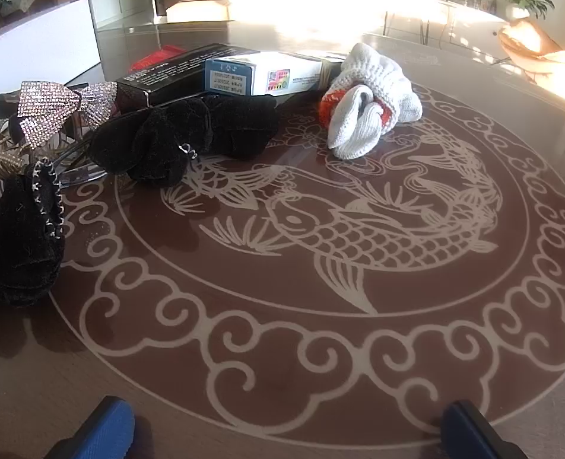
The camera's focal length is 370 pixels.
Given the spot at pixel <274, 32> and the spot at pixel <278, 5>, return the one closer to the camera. The spot at pixel <274, 32>.
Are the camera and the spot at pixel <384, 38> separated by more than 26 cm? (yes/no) Yes.
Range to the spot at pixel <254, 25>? 48.5 cm.
